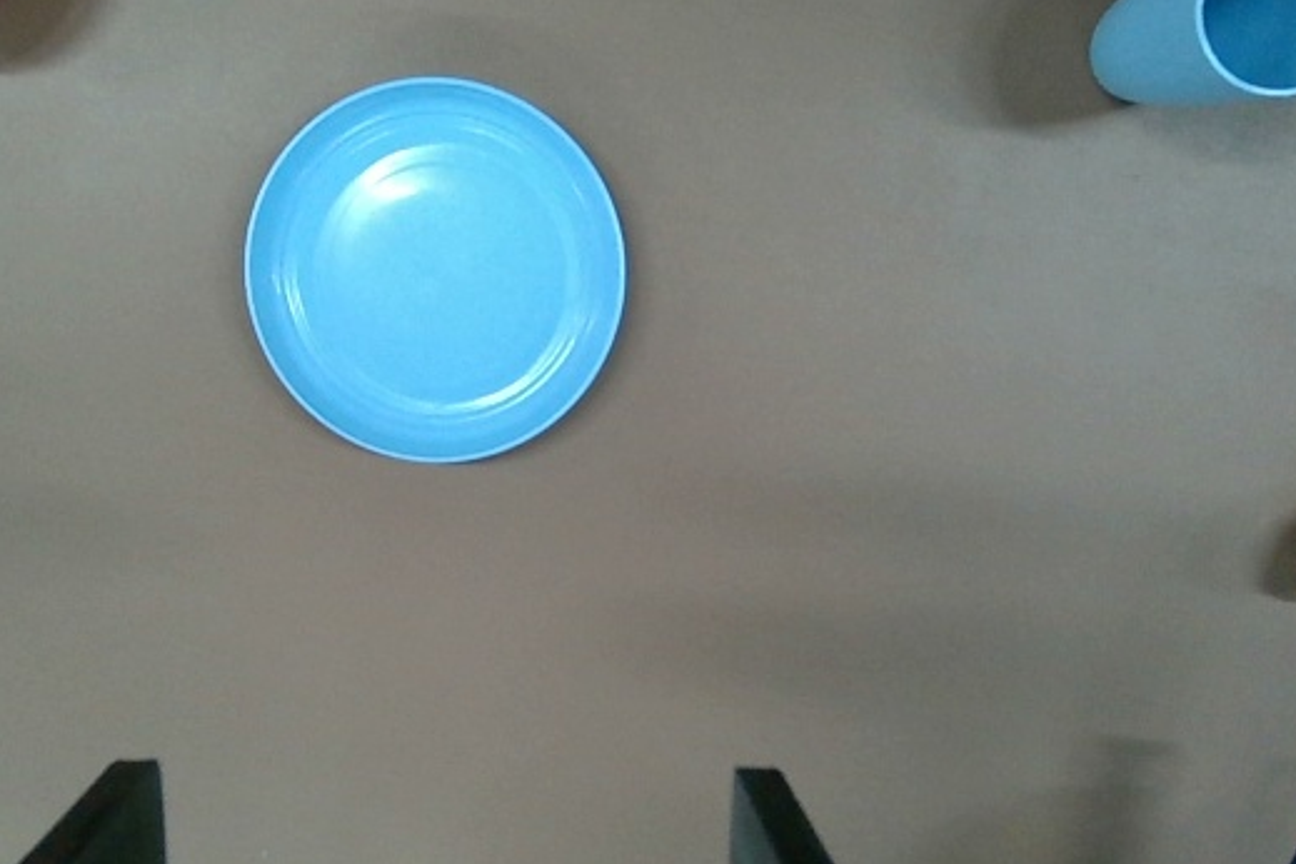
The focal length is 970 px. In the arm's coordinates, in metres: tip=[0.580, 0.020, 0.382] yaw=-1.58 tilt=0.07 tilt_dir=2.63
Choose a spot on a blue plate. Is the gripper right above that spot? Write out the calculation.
Blue plate: pixel (435, 268)
Spot straight below the gripper: (515, 432)
Error right in the picture: about -0.042 m
Error up in the picture: about 0.088 m
Picture right, in the arm's axes = (cos(yaw), sin(yaw)) = (cos(-1.58), sin(-1.58)) = (-0.009, -1.000)
Picture up, in the arm's axes = (-sin(yaw), cos(yaw)) = (1.000, -0.009)
Move = error right * picture right + error up * picture up = -0.042 * (-0.009, -1.000) + 0.088 * (1.000, -0.009) = (0.088, 0.041) m
Goal = tip + move = (0.580, 0.020) + (0.088, 0.041) = (0.668, 0.061) m
Distance to move = sqrt(0.088^2 + 0.041^2) = 0.097 m
Lined up (within 0.02 m)? 0.097 >= 0.02, so no
